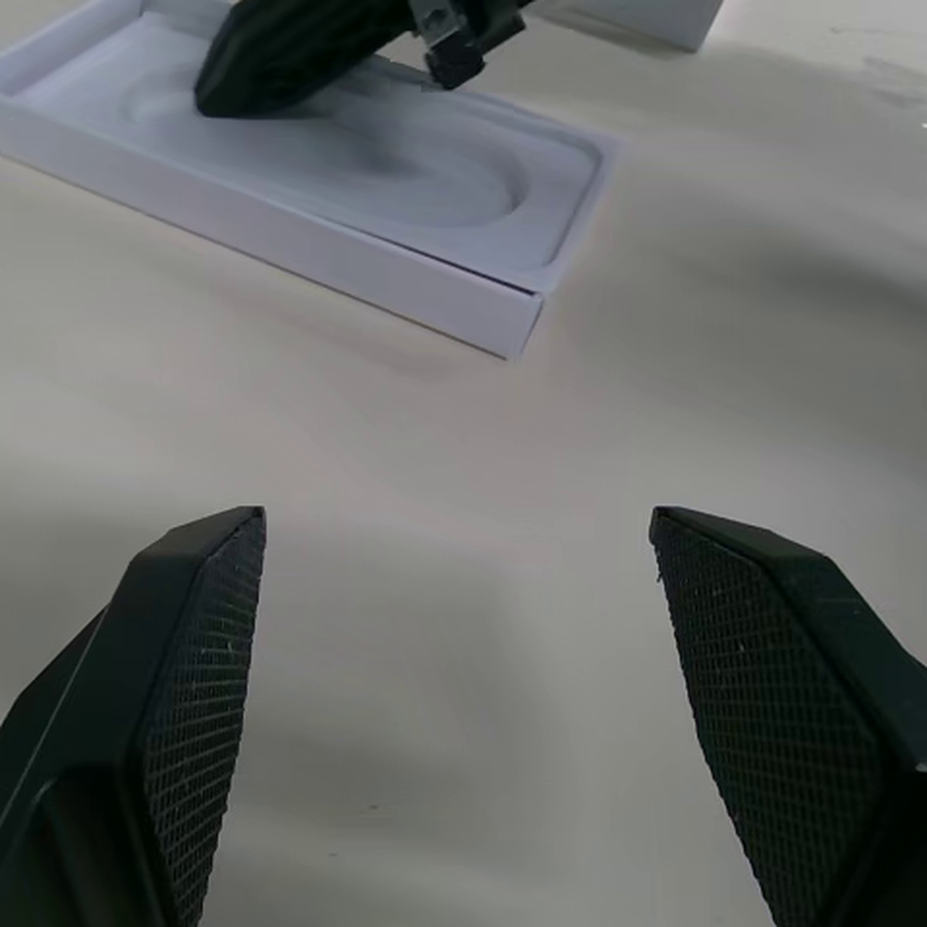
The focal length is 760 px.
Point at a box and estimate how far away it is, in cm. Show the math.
Location: (354, 184)
Edges: (30, 36), (569, 254)
Size in the image = sqrt((569 - 30)^2 + (254 - 36)^2) = 581 px
True size ≈ 17.1 cm
Distance from the camera = focal length * true size / size in the image = 760 * 17.1 / 581 = 22.4 cm
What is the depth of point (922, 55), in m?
0.368
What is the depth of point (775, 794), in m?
0.070
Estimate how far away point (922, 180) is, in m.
0.298
